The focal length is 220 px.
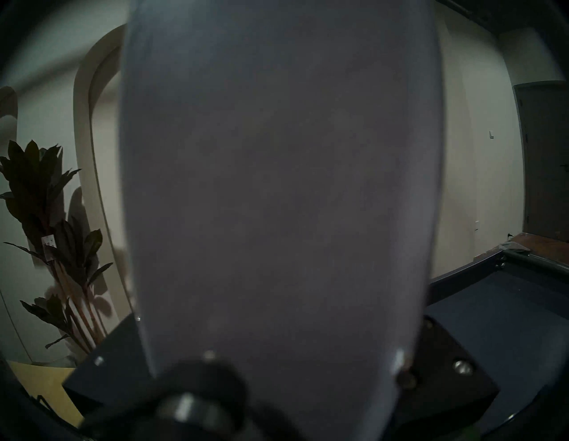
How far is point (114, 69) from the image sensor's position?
3.647 ft

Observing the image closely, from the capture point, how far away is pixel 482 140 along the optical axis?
194.3cm

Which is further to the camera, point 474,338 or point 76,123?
point 76,123

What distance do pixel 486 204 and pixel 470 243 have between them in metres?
0.632

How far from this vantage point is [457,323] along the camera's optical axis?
32.2cm

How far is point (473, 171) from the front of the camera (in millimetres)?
1732

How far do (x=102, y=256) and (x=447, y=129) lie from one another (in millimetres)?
2652

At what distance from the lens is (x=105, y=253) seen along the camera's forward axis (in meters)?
1.196

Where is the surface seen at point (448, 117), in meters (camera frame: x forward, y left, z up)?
(1.553, -1.383, 0.856)

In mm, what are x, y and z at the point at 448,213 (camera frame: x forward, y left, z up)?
(1662, -1396, 59)

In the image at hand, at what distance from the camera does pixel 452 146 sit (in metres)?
1.600

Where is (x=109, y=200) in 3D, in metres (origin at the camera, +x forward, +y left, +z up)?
(1.230, 1.078, 0.128)

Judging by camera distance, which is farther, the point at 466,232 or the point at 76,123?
the point at 466,232

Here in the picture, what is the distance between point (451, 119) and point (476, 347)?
79.01 inches

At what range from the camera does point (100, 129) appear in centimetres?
115.4

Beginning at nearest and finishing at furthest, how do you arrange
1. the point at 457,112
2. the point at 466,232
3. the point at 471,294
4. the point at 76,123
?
the point at 471,294
the point at 76,123
the point at 457,112
the point at 466,232

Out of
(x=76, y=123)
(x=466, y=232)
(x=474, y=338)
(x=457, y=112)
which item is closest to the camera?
(x=474, y=338)

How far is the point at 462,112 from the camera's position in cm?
159.4

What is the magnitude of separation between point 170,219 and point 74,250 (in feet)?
4.754

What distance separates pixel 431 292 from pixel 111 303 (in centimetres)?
154.4

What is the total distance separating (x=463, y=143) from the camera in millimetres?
1643

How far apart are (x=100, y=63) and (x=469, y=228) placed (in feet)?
10.678

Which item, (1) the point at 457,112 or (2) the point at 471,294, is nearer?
(2) the point at 471,294
